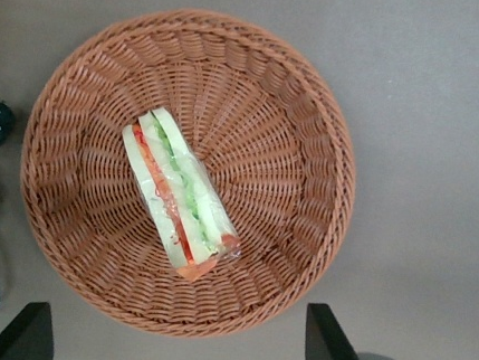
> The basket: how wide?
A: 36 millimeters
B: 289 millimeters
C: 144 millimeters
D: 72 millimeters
B
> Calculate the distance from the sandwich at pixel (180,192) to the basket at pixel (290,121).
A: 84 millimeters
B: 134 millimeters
B
